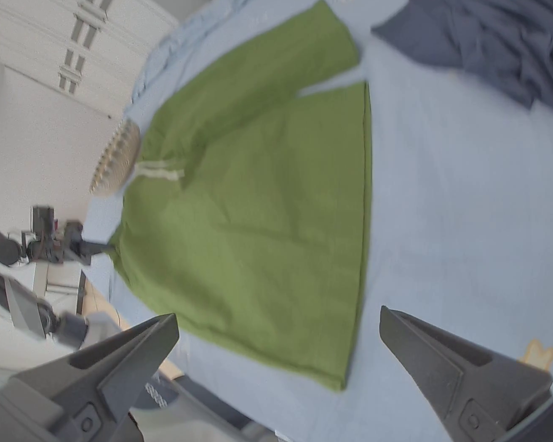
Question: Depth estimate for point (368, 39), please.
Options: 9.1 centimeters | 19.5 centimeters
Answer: 19.5 centimeters

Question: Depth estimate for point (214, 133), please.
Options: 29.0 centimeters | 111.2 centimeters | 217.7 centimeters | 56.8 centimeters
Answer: 29.0 centimeters

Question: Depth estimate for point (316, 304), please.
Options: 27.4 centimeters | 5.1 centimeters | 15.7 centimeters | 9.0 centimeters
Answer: 15.7 centimeters

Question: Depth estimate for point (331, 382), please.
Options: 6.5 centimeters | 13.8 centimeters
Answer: 13.8 centimeters

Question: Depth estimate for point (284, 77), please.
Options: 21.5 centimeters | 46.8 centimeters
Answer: 21.5 centimeters

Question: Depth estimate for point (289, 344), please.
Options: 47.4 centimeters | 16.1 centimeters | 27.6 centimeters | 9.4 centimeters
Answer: 16.1 centimeters

